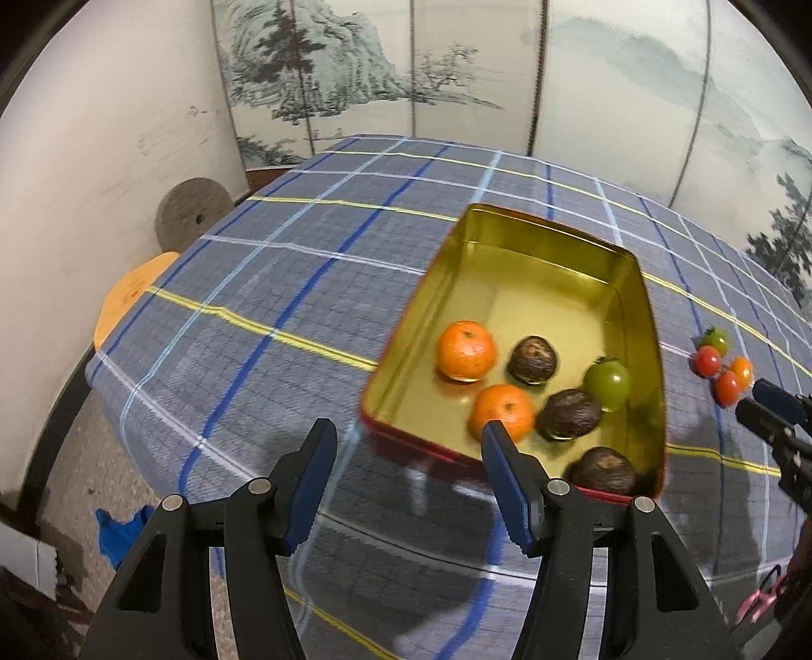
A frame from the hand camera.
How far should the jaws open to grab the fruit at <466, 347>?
Approximately 3.9 centimetres.
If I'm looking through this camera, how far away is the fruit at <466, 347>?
Somewhere near 19.2 centimetres.
